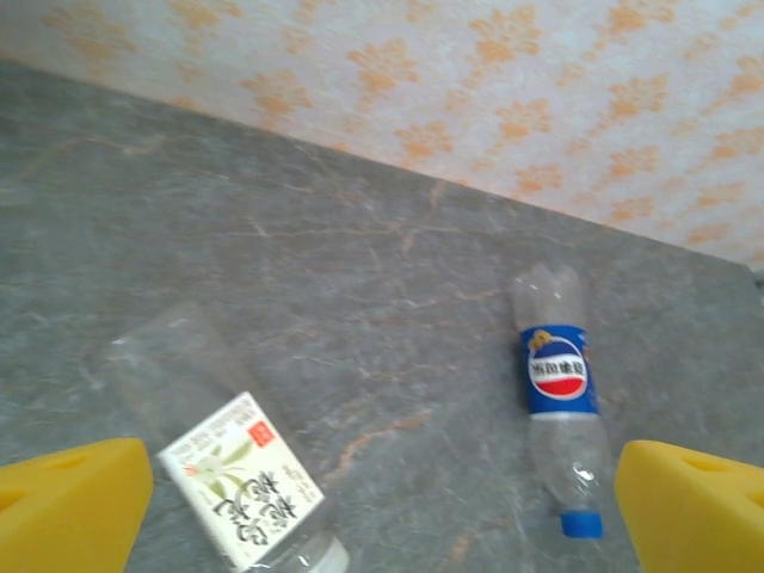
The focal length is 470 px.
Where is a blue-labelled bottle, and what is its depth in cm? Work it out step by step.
Position in the image: (568, 438)
Edge pixels: (538, 264), (584, 537)
Size in pixels = √((584 - 538)² + (537 - 264)²) = 277 px
Real size ≈ 23.7 cm
Distance = focal length · real size / size in pixels = 470 · 23.7 / 277 = 40.2 cm
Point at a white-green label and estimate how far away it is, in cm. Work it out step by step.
Position in the image: (236, 472)
Edge pixels: (201, 424), (282, 537)
Size in pixels = √((282 - 201)² + (537 - 424)²) = 139 px
Real size ≈ 7.9 cm
Distance = focal length · real size / size in pixels = 470 · 7.9 / 139 = 26.7 cm
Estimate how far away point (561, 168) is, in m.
0.491
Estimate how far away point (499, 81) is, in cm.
38.8
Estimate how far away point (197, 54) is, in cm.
36.1
